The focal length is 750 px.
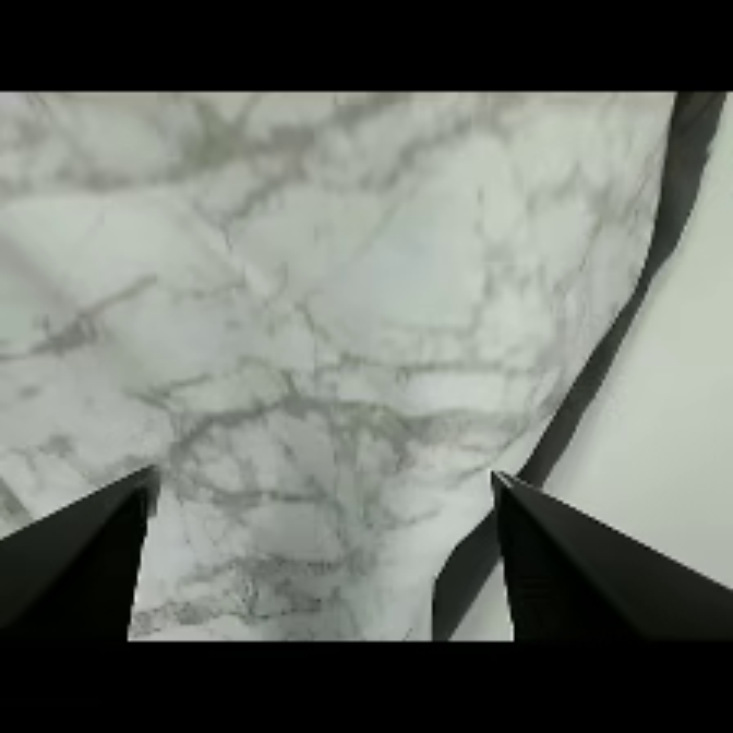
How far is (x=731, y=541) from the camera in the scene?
29.3 centimetres
